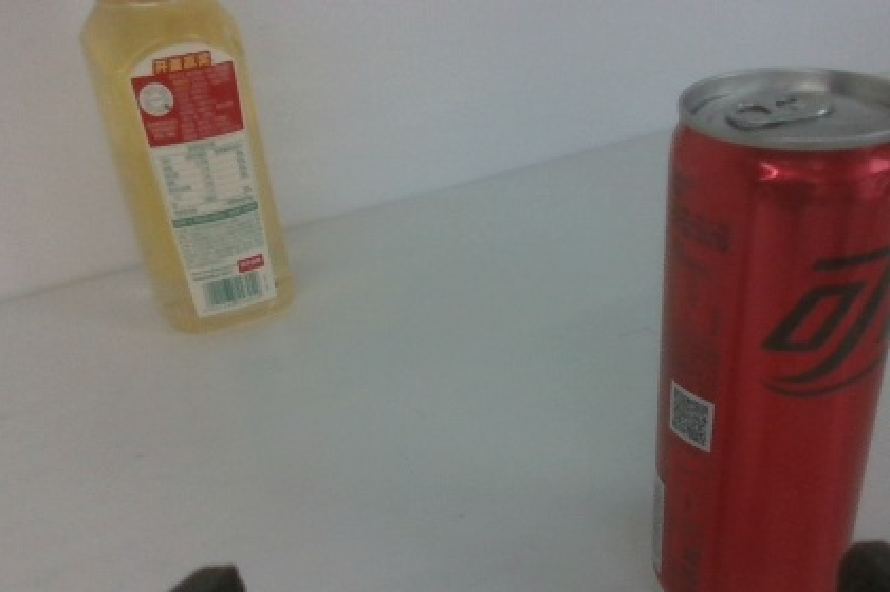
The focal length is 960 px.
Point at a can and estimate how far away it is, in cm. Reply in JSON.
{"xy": [772, 341], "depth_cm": 21.7}
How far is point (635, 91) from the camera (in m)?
0.642
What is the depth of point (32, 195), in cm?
48.8
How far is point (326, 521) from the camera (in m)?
0.326
